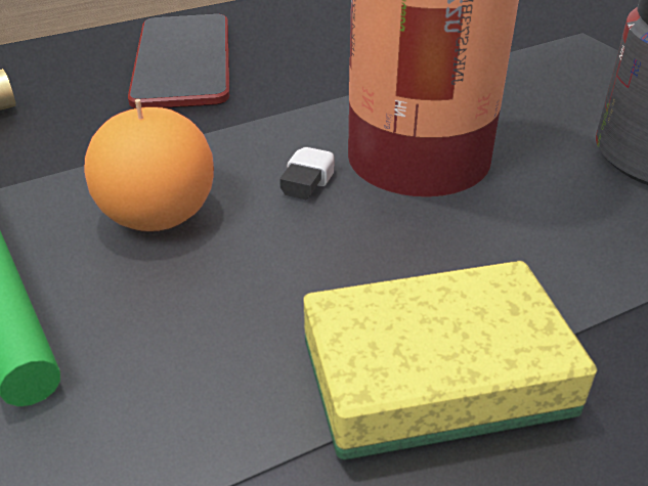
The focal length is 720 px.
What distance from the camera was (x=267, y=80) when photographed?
0.535m

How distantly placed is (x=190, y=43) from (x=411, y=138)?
25.1 centimetres

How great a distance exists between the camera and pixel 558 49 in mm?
566

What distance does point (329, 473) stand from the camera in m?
0.282

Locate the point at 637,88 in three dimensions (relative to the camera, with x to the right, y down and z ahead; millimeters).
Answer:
(170, -84, 399)

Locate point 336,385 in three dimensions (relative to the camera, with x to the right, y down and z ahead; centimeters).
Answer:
(0.5, 5.4, 27.6)

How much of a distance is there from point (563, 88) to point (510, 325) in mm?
276

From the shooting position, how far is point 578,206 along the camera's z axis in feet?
1.349

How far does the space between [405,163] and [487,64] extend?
0.068 m

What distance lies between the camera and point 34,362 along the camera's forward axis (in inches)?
11.47

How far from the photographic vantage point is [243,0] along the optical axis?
656mm

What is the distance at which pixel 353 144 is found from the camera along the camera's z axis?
0.429 m

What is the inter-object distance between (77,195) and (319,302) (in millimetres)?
189

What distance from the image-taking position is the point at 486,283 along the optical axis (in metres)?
0.320

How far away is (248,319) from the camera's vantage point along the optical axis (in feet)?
1.126

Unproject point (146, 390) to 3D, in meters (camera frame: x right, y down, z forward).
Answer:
(-0.076, 0.064, 0.311)

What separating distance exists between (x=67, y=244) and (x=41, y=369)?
0.107 m
